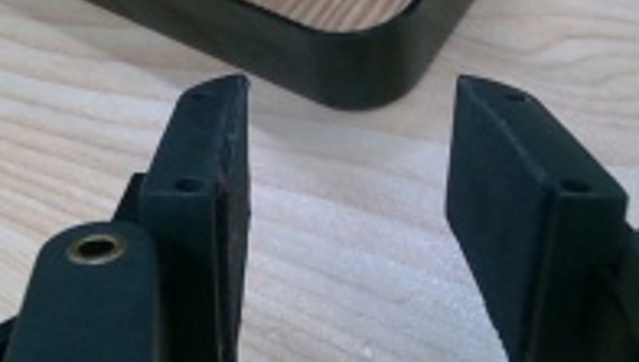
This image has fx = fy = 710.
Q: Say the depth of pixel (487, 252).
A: 4 in
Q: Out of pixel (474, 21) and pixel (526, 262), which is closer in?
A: Pixel (526, 262)
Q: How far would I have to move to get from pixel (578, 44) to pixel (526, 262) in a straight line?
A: 5 in
